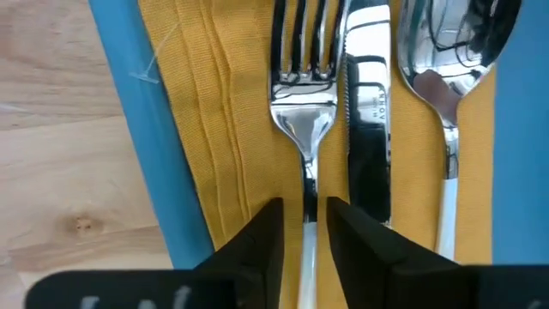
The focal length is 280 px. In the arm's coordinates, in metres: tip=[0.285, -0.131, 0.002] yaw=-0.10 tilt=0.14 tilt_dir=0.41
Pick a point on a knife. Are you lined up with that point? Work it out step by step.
Knife: pixel (367, 102)
Where the gripper would land: (302, 205)
Error right in the picture: about 0.022 m
Error up in the picture: about 0.040 m
Picture right, in the arm's axes = (cos(yaw), sin(yaw)) = (cos(-0.10), sin(-0.10)) = (0.995, -0.100)
Picture up, in the arm's axes = (-sin(yaw), cos(yaw)) = (0.100, 0.995)
Move = error right * picture right + error up * picture up = 0.022 * (0.995, -0.100) + 0.040 * (0.100, 0.995) = (0.026, 0.038) m
Target = tip + move = (0.285, -0.131) + (0.026, 0.038) = (0.311, -0.093) m
Length of the move = sqrt(0.026^2 + 0.038^2) = 0.046 m
Lined up (within 0.02 m)? 0.046 >= 0.02, so no
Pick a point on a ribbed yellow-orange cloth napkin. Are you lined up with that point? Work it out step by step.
Ribbed yellow-orange cloth napkin: pixel (214, 112)
Where the gripper would land: (302, 205)
Error right in the picture: about -0.032 m
Error up in the picture: about 0.037 m
Picture right, in the arm's axes = (cos(yaw), sin(yaw)) = (cos(-0.10), sin(-0.10)) = (0.995, -0.100)
Picture up, in the arm's axes = (-sin(yaw), cos(yaw)) = (0.100, 0.995)
Move = error right * picture right + error up * picture up = -0.032 * (0.995, -0.100) + 0.037 * (0.100, 0.995) = (-0.028, 0.040) m
Target = tip + move = (0.285, -0.131) + (-0.028, 0.040) = (0.257, -0.091) m
Length of the move = sqrt((-0.028)^2 + 0.040^2) = 0.049 m
Lined up (within 0.02 m)? 0.049 >= 0.02, so no
